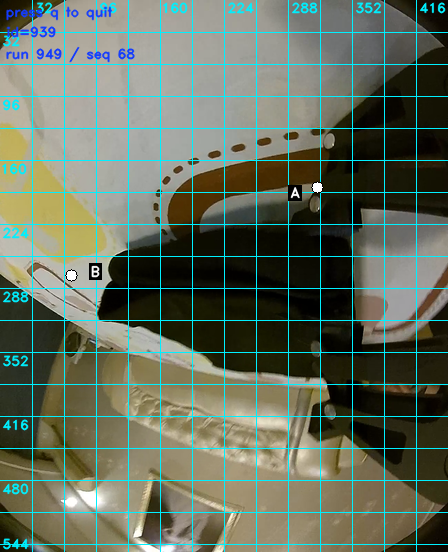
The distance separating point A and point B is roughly 38 cm.
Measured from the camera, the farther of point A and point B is point B.
